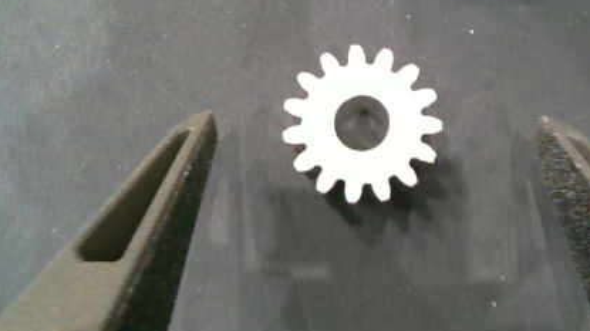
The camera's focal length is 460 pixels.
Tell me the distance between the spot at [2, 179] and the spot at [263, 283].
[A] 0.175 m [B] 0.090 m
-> B
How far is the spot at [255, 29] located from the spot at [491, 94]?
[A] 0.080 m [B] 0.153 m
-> A
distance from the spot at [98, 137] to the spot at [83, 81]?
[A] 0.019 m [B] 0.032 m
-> A
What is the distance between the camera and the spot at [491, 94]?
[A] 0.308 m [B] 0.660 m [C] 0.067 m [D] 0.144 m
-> D
